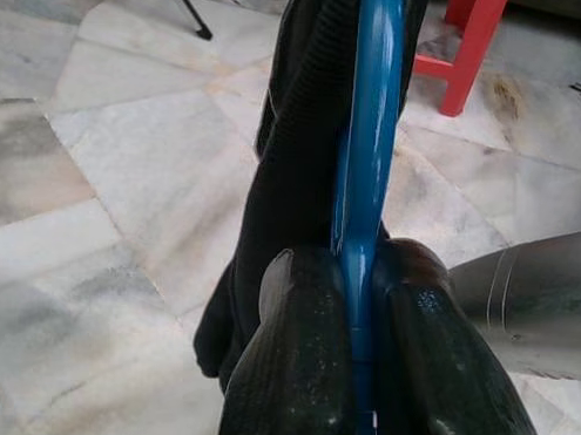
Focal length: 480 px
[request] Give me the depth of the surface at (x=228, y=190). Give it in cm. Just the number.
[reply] 99.4
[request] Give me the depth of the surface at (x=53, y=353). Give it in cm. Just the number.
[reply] 79.8
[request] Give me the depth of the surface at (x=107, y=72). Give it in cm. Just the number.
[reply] 111.5
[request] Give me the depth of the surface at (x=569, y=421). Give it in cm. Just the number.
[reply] 83.6
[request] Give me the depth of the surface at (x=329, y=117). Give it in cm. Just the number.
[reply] 10.4
